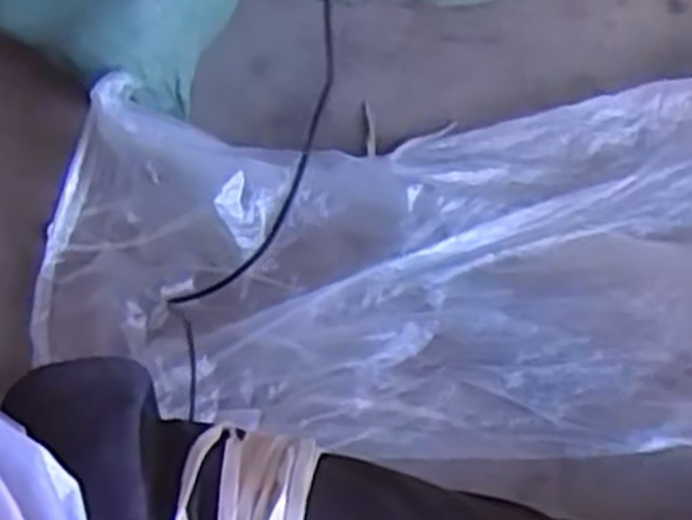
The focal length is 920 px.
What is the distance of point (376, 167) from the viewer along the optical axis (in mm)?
1056

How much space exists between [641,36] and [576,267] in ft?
1.214

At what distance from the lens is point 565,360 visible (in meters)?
0.952

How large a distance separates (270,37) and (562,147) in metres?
0.444

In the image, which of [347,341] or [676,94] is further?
[676,94]

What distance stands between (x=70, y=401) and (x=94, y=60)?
2.427ft

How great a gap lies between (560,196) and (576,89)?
15.7cm

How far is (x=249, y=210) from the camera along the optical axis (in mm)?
1039

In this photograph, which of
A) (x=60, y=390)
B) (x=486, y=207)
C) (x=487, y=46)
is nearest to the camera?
(x=60, y=390)

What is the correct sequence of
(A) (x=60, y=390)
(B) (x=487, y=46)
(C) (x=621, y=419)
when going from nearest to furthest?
1. (A) (x=60, y=390)
2. (C) (x=621, y=419)
3. (B) (x=487, y=46)

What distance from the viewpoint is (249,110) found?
1.123 m

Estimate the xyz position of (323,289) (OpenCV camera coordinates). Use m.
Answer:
(-0.024, 0.032, 0.982)

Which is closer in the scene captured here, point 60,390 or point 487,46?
point 60,390

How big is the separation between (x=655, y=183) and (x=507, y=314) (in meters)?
0.227

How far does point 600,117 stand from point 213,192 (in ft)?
1.503

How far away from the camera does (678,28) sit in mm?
1166

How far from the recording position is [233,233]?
3.384 feet

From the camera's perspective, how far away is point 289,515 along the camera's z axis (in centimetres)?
41.8

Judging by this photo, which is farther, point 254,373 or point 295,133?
point 295,133

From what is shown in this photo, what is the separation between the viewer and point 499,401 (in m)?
0.940

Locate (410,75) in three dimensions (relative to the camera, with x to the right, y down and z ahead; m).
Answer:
(0.082, -0.231, 1.170)

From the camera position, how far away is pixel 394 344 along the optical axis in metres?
0.960

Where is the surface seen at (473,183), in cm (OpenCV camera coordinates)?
(14.5, -8.6, 104.5)
